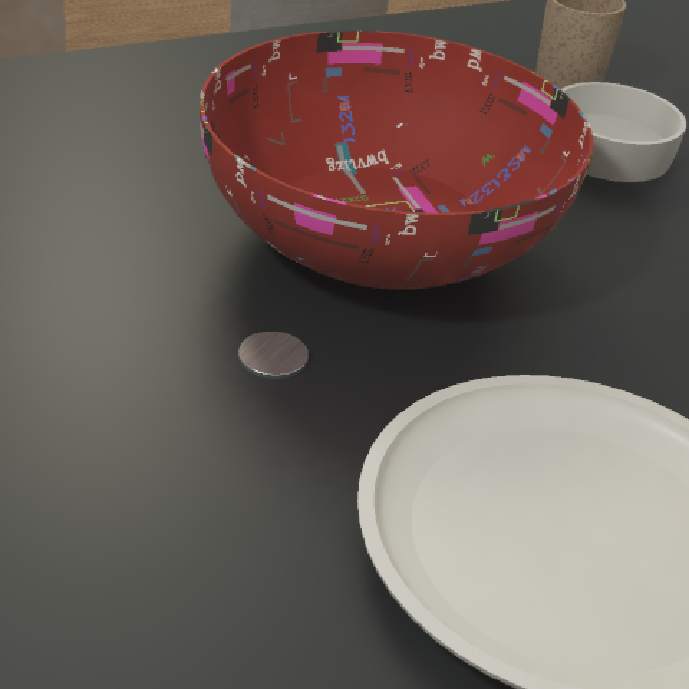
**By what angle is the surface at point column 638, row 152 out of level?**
87 deg

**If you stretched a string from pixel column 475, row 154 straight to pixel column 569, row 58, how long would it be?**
114 millimetres

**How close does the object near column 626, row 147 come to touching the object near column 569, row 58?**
16 millimetres

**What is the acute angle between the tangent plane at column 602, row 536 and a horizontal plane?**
0 deg

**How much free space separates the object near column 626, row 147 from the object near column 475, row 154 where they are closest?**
48 millimetres

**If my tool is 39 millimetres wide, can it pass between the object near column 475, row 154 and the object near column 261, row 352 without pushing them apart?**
no

